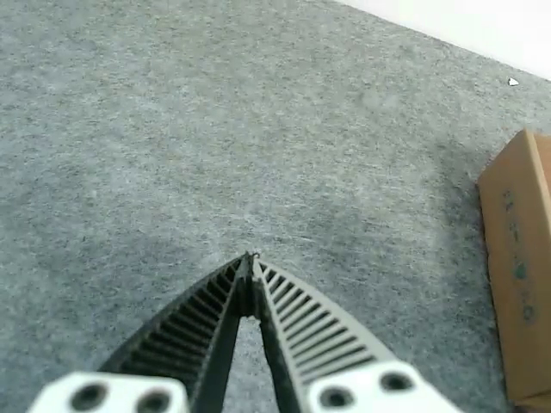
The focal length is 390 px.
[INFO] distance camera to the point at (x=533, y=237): 203 millimeters
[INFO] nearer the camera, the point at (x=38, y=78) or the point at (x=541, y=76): the point at (x=38, y=78)
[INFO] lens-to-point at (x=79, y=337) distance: 181 millimeters
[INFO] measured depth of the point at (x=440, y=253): 239 millimeters
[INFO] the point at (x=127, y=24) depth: 334 millimeters
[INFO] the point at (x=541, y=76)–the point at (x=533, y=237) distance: 271 millimeters
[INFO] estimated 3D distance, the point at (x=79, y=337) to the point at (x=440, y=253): 203 millimeters
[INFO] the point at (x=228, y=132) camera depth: 274 millimeters
